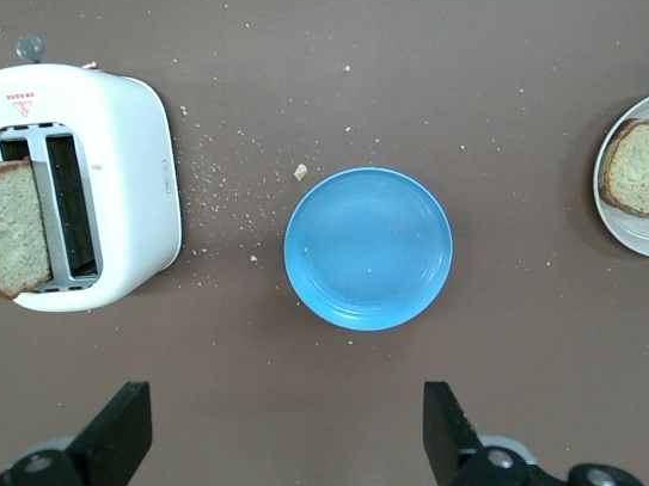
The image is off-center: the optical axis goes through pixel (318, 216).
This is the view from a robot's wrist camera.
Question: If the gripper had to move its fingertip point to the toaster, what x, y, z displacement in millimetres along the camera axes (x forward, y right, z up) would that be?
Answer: (227, -182, 133)

